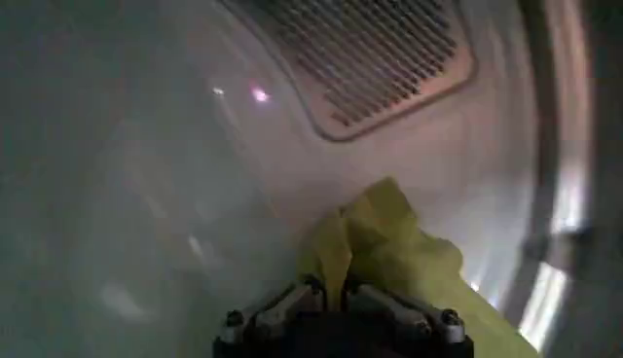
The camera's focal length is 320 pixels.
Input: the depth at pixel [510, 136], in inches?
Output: That's 7.9 inches.
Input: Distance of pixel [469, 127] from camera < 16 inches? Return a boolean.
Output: True
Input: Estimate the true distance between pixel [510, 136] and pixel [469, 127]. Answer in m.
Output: They're about 0.028 meters apart.
